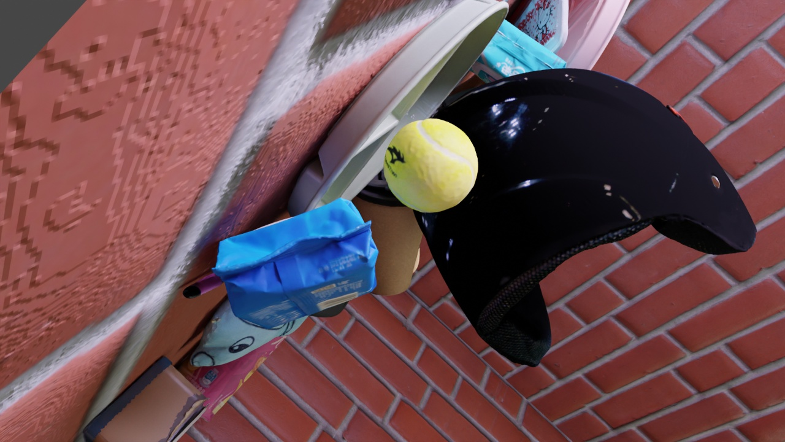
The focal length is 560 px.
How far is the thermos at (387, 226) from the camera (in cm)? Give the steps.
Opposite edges: (377, 173), (404, 291)
True size parallel to the image plane: about 12.7 cm
Apparent size = sqrt((404 - 377)^2 + (291 - 173)^2) = 121 px
Distance from the camera = focal length * true size / apparent size = 560 * 12.7 / 121 = 58.8 cm
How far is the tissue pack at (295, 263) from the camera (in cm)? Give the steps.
Opposite edges: (226, 291), (373, 239)
True size parallel to the image plane: about 10.3 cm
Apparent size = sqrt((373 - 226)^2 + (291 - 239)^2) = 156 px
Distance from the camera = focal length * true size / apparent size = 560 * 10.3 / 156 = 37.0 cm
